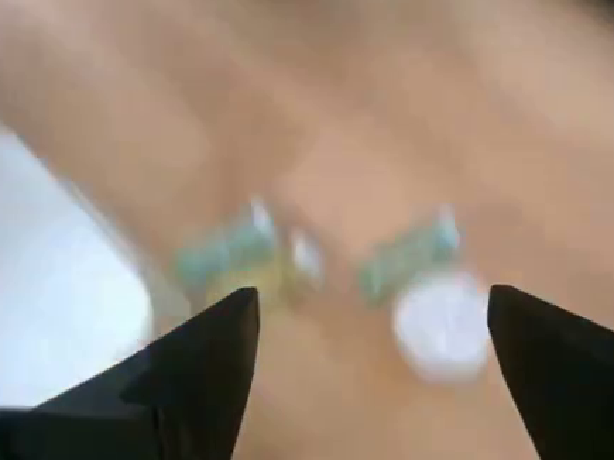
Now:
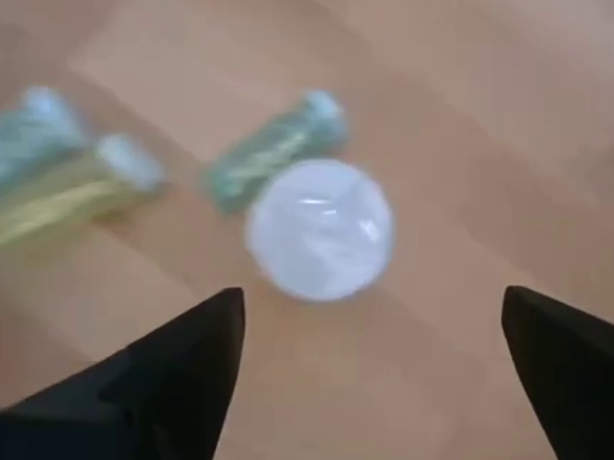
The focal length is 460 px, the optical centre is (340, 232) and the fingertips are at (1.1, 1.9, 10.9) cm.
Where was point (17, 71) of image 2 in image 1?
[238, 188]
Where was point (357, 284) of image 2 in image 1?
[471, 368]
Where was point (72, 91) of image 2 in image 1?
[271, 203]
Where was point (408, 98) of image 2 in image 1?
[515, 218]
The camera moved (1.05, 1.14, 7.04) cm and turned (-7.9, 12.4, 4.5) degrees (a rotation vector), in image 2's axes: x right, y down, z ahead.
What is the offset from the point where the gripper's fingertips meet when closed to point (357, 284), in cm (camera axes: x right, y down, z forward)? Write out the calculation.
Same point in image 1: (471, 368)
Lens distortion: small, but the parallax is too slight for a reliable depth
Depth ~ 14.4 cm
Right of the camera = (x - centre x) * depth / focal length = (357 - 340) * 14.4 / 460 = 0.5 cm
Down from the camera = (y - centre y) * depth / focal length = (284 - 232) * 14.4 / 460 = 1.6 cm
From the fingertips = (right, down, depth) - fingertips = (0.5, 1.6, 14.4) - (1.1, 1.9, 10.9) = (-0.6, -0.3, 3.5) cm
Would the fingertips close on that exact spot? no
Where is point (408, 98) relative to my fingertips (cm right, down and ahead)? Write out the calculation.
Same point in image 1: (515, 218)
Lens distortion: small
Corrected for the turn = (515, 218) rotated by (7.9, -12.4, -4.5) degrees = (406, 147)
Disparity in y = 147 - 98 = 49 px
Pixels from centre = 147 - 232 = -85 px
Depth = (focal length * move down - pixels from centre * move ahead) / disparity = (460 * 1.14 - (-85) * 7.04) / 49 = (524.4 - (-598.4)) / 49 = 1122.8 / 49 = 22.9 cm
Right of the camera = (x - centre x) * depth / focal length = (408 - 340) * 22.9 / 460 = 3.4 cm
Down from the camera = (y - centre y) * depth / focal length = (98 - 232) * 22.9 / 460 = -6.7 cm
From the fingertips = (right, down, depth) - fingertips = (3.4, -6.7, 22.9) - (1.1, 1.9, 10.9) = (2.3, -8.6, 12.0) cm
Would the fingertips close on that exact spot? no
